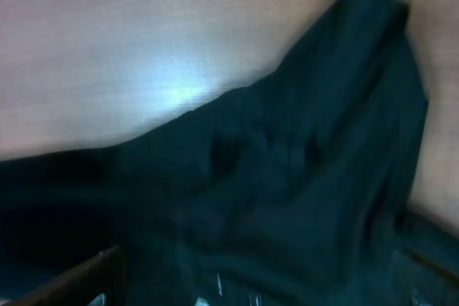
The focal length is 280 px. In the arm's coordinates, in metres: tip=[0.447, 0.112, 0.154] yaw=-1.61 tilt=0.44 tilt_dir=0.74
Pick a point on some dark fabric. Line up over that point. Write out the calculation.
Dark fabric: at (253, 196)
Spot straight below the gripper: (323, 175)
Error right in the image ≈ -0.066 m
Error up in the image ≈ -0.026 m
Image right, in the arm's axes = (cos(yaw), sin(yaw)) = (cos(-1.61), sin(-1.61)) = (-0.039, -0.999)
Image up, in the arm's axes = (-sin(yaw), cos(yaw)) = (0.999, -0.039)
Move = error right * image right + error up * image up = -0.066 * (-0.039, -0.999) + (-0.026) * (0.999, -0.039) = (-0.023, 0.067) m
Goal = tip + move = (0.447, 0.112) + (-0.023, 0.067) = (0.424, 0.179) m
Length of the move = sqrt((-0.023)^2 + 0.067^2) = 0.071 m
Lined up to begin with (within 0.02 m)? 0.071 >= 0.02, so no
